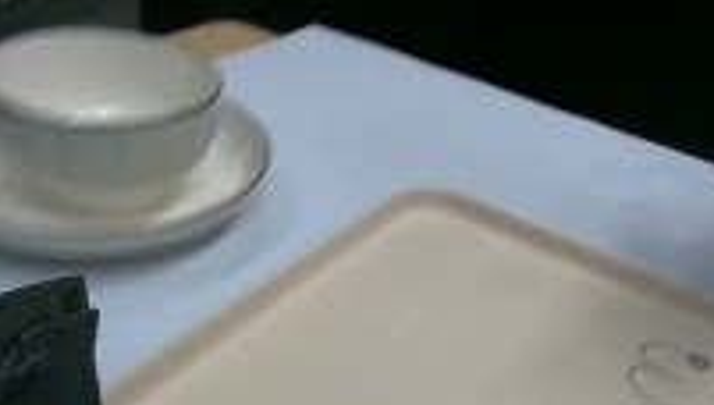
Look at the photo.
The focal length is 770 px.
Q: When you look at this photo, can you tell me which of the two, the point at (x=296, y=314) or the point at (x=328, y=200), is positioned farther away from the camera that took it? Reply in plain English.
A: The point at (x=328, y=200), by depth.
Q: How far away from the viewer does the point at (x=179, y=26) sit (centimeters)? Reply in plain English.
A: 165.3 centimetres or so.
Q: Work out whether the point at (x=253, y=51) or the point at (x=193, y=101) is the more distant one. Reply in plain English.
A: The point at (x=253, y=51), it's more distant.
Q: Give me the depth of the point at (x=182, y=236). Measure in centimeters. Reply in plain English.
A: It's 36.8 centimetres away.
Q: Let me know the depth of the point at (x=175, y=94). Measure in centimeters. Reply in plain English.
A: Maybe 41.9 centimetres.
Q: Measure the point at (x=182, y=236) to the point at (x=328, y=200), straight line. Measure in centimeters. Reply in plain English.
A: They're about 10.8 centimetres apart.
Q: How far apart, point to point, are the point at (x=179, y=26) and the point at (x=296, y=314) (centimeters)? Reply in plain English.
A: Estimated: 140.4 centimetres.
